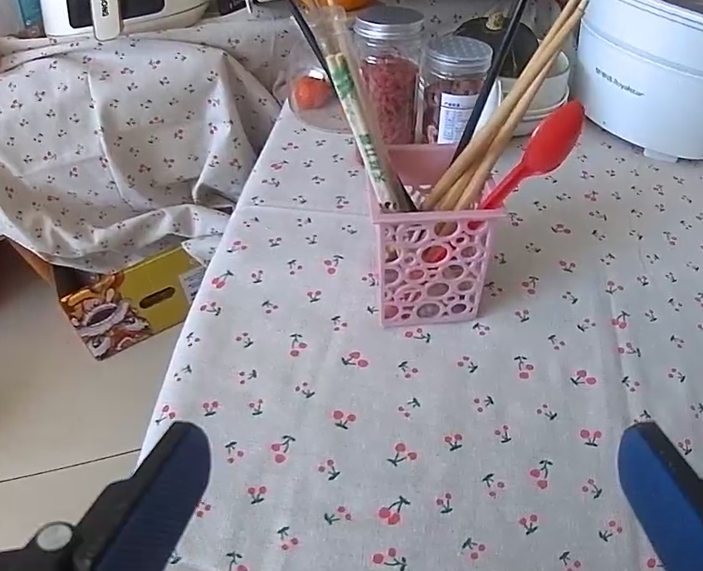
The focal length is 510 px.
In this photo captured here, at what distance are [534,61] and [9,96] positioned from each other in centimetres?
60.1

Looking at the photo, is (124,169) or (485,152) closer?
(485,152)

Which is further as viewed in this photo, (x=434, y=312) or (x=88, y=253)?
(x=88, y=253)

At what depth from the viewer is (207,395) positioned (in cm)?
31.3

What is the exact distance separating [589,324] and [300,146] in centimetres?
32.7

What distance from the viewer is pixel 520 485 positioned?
0.258 meters

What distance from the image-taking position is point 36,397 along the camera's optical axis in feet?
2.214

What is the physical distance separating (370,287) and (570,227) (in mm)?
183

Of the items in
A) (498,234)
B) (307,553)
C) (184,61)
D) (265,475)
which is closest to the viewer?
(307,553)

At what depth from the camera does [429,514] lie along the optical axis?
25.1cm

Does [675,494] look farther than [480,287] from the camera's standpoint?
No

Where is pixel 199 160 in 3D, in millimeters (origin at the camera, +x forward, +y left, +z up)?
(640, 203, 163)

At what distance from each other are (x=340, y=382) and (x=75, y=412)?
1.775 feet

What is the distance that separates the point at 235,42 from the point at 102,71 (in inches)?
6.64

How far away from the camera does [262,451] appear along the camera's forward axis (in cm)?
28.5

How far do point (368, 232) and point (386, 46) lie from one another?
15.4 cm

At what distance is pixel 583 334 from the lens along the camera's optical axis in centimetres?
33.0

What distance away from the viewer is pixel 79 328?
25.94 inches

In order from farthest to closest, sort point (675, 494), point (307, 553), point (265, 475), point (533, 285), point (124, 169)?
point (124, 169)
point (533, 285)
point (265, 475)
point (307, 553)
point (675, 494)

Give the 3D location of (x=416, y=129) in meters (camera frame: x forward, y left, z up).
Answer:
(0.454, -0.058, 0.144)

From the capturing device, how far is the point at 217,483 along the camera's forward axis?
27.0cm

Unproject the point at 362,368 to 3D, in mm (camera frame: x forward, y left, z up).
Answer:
(324, -6, -53)

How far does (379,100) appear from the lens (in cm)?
41.8
